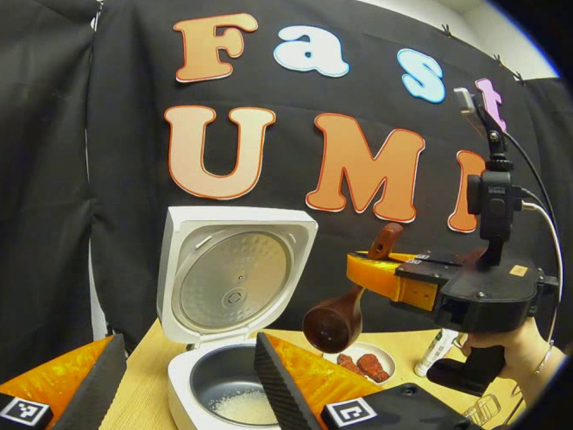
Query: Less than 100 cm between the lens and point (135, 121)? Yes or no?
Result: yes
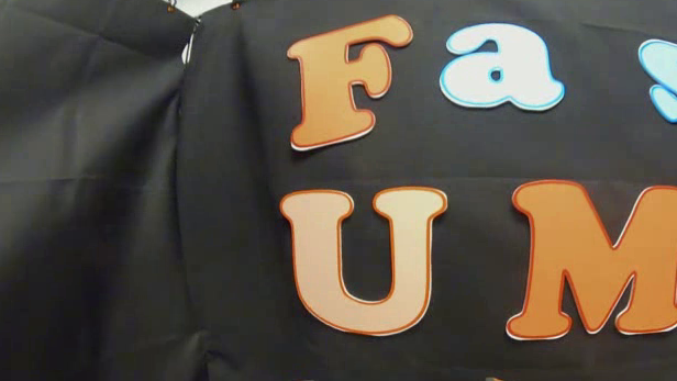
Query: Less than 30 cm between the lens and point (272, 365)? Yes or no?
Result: no
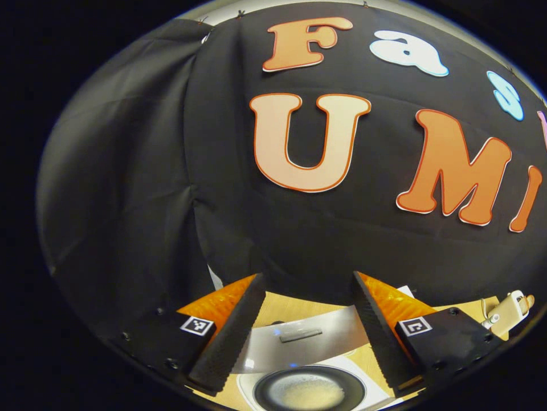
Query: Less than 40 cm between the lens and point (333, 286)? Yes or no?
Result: no
